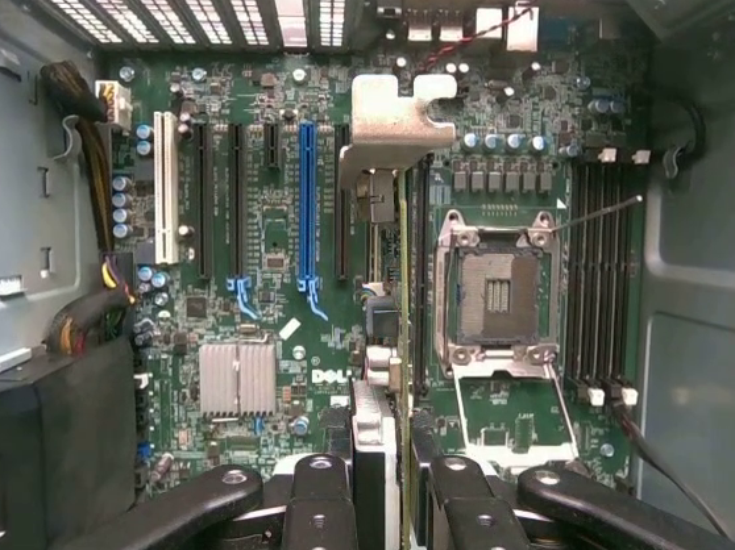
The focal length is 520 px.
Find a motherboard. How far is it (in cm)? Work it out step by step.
Location: (268, 280)
Edges: (135, 260), (641, 252)
Size in the image = √((641 - 135)² + (260 - 252)²) = 506 px
Physical size ≈ 30.8 cm
Depth = focal length × physical size / size in the image = 520 × 30.8 / 506 = 31.7 cm
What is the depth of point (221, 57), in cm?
30.3
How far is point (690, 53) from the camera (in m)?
0.278
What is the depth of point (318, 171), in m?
0.308
